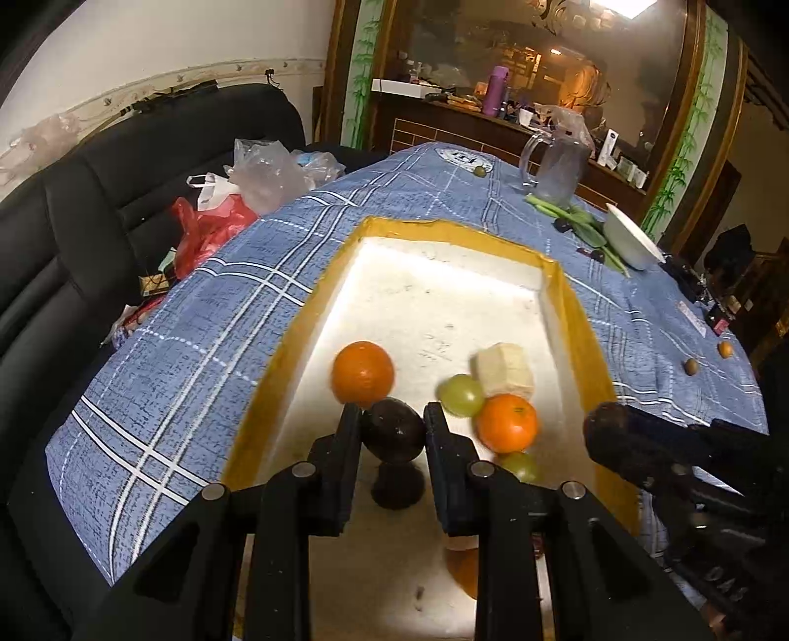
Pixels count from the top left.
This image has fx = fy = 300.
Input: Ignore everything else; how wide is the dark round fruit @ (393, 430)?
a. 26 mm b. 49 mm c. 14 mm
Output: a
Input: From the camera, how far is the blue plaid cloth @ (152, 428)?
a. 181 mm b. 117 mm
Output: b
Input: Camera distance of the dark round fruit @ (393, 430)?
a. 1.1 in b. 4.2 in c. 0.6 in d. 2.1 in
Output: b
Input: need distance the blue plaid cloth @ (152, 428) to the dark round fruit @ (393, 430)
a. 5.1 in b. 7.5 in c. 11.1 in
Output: a
